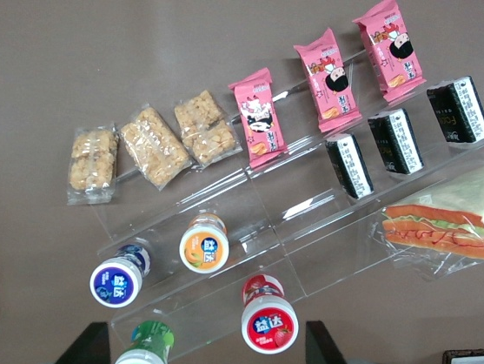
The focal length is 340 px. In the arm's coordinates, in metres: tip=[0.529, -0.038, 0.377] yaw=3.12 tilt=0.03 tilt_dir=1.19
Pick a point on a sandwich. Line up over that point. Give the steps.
Sandwich: pixel (454, 217)
Spot straight below the gripper: (228, 206)
Error right in the image ≈ 0.212 m
Error up in the image ≈ 0.019 m (measured parallel to the ground, though from here the point appears below the landing spot)
Image right, in the arm's axes = (cos(yaw), sin(yaw)) = (cos(3.12), sin(3.12)) = (-1.000, 0.022)
Image up, in the arm's axes = (-sin(yaw), cos(yaw)) = (-0.022, -1.000)
Move = error right × image right + error up × image up = 0.212 × (-1.000, 0.022) + 0.019 × (-0.022, -1.000) = (-0.212, -0.014) m
Target = tip + move = (0.529, -0.038) + (-0.212, -0.014) = (0.317, -0.052) m
Length of the move = √((-0.212)² + (-0.014)²) = 0.212 m
Lined up before moving (within 0.02 m)? 0.212 ≥ 0.02, so no
